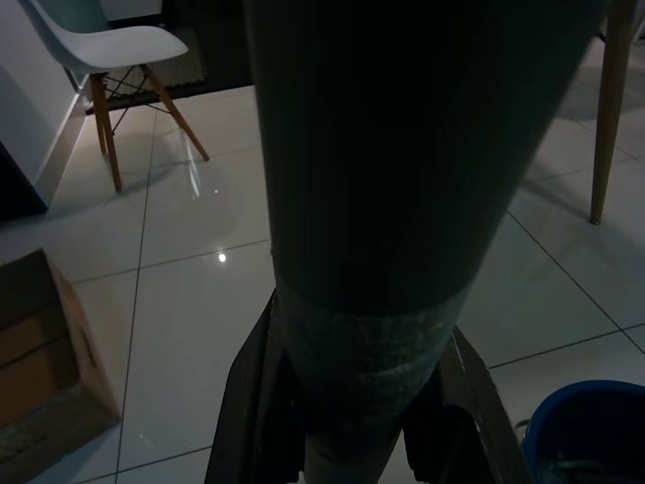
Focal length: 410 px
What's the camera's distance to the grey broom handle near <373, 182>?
about 45mm

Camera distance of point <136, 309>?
about 1014mm

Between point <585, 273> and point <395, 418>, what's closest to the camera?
point <395, 418>

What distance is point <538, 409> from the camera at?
about 511mm

